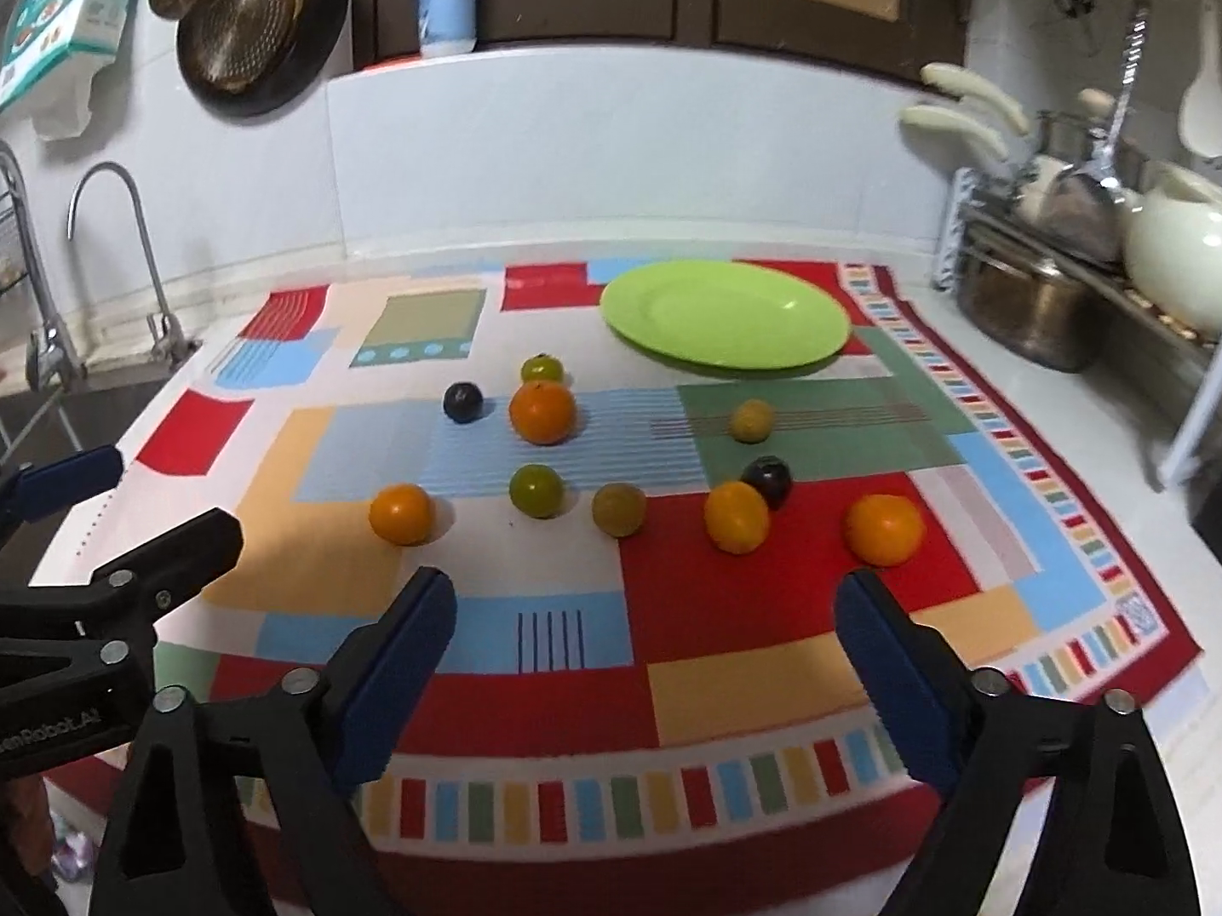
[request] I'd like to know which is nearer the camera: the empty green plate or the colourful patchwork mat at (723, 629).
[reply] colourful patchwork mat
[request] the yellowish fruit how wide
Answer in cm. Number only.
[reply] 2.7
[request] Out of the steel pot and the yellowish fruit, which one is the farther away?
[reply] steel pot
